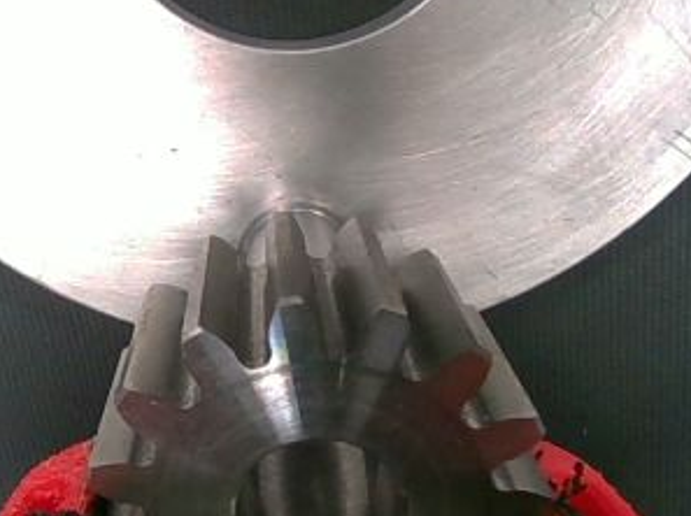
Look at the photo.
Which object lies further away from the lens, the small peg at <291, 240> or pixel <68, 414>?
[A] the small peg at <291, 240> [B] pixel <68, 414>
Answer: B
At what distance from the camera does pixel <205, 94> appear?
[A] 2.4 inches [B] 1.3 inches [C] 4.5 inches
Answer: C
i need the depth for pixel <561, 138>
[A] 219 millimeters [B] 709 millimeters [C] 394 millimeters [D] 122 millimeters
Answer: D
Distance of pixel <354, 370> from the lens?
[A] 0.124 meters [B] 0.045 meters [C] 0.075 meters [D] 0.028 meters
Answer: C
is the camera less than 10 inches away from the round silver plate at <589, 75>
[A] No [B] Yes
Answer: B
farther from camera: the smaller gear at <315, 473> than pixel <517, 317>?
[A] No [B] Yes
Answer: A
